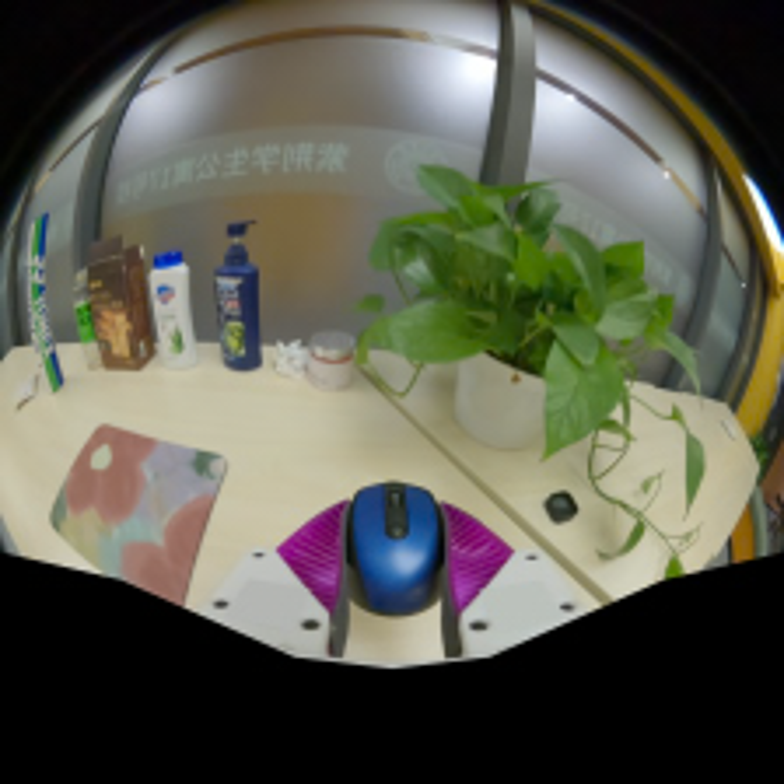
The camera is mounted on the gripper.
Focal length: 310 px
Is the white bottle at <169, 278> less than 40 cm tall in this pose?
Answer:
yes
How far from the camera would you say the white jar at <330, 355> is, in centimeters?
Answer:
It's about 42.8 cm away.
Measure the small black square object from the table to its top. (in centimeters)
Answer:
Its top is 2.1 cm up.
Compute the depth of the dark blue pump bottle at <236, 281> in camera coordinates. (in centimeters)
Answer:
Maybe 37.8 cm.
